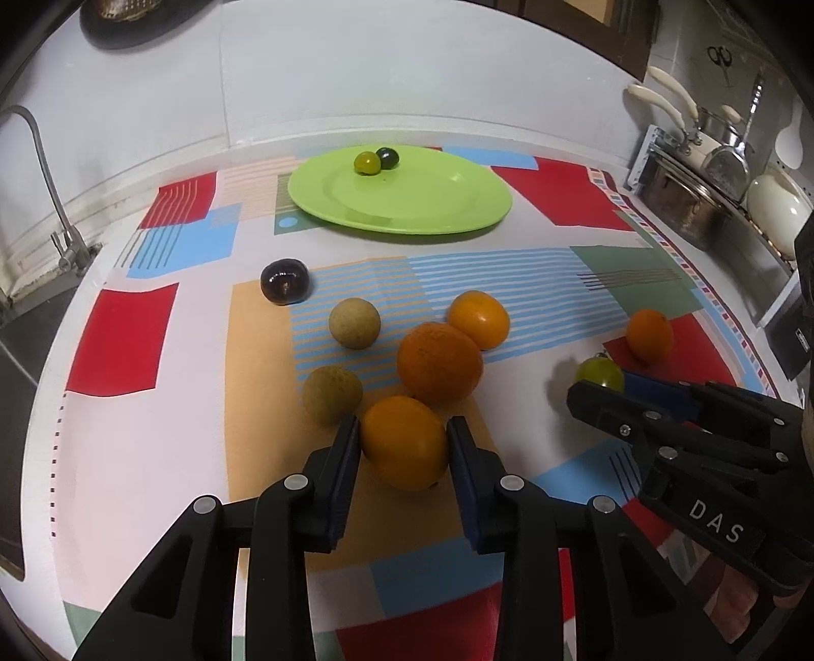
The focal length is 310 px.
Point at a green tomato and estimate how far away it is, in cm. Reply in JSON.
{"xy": [600, 370], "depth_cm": 13.7}
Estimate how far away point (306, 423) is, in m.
0.141
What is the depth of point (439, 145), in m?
0.358
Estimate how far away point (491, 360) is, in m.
0.172
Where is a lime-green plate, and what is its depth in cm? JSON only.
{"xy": [436, 191], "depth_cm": 29.0}
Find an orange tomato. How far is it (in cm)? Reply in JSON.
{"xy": [478, 315], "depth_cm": 16.0}
